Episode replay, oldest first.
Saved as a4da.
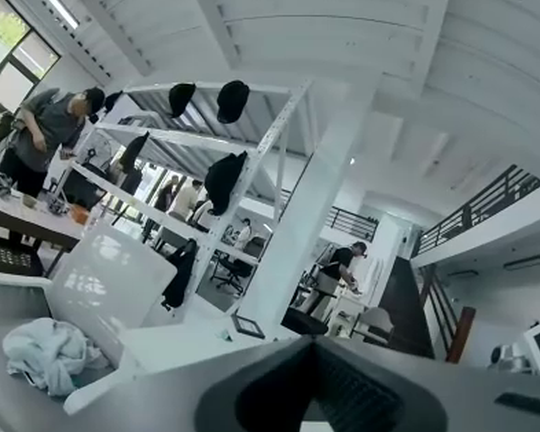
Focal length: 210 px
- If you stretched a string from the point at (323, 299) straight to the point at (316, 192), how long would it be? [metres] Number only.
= 1.12
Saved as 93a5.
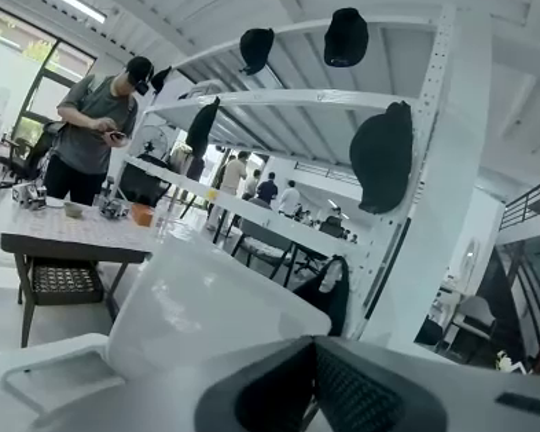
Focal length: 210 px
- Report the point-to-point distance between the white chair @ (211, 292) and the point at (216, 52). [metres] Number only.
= 1.44
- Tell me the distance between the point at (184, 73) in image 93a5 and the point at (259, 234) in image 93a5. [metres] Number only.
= 1.53
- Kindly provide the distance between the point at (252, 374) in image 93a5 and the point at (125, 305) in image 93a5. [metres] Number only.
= 0.52
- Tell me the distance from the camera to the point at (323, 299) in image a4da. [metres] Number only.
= 1.80
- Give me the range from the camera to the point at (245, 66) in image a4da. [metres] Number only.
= 2.10
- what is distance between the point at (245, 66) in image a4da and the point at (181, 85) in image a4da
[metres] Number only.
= 1.30
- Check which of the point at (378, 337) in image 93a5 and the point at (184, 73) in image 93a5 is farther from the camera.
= point at (184, 73) in image 93a5
